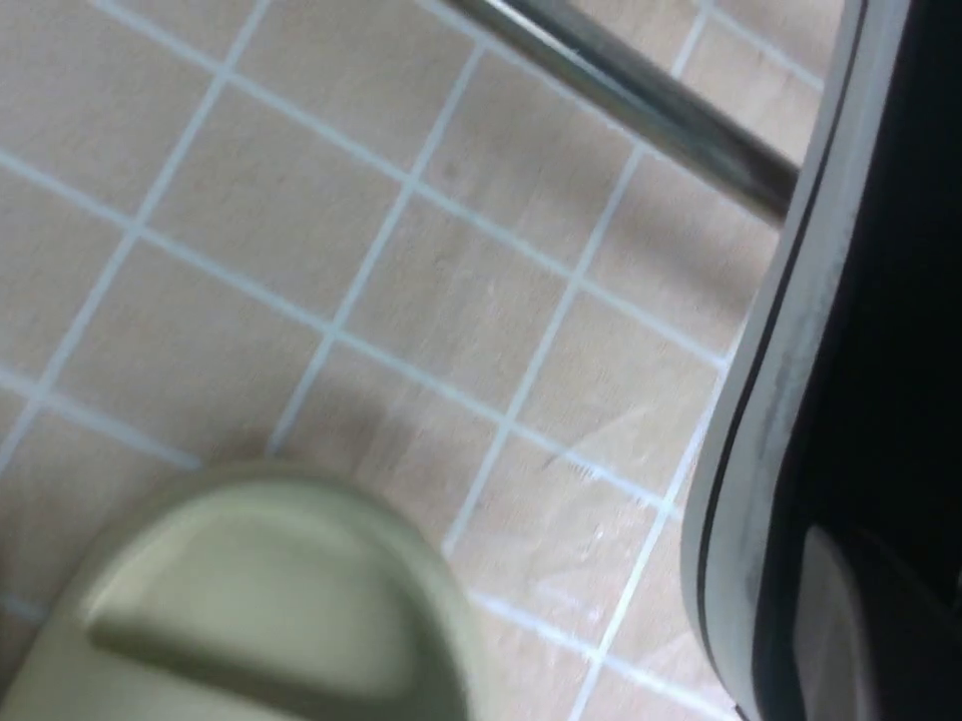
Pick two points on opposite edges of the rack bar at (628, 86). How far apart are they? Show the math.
Actual span: about 1.2 cm
Endpoints: (609, 115), (648, 59)
Span in pixels = sqrt((648 - 609)^2 + (115 - 59)^2) = 68 px
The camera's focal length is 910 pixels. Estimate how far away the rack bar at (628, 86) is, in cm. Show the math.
Distance from the camera = focal length * actual span / span in pixels = 910 * 1.2 / 68 = 16.1 cm
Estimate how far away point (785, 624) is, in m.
0.109
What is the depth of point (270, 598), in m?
0.190
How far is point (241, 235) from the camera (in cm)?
20.6
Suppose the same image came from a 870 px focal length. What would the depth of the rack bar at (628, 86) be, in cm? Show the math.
Distance from the camera = focal length * actual span / span in pixels = 870 * 1.2 / 68 = 15.4 cm
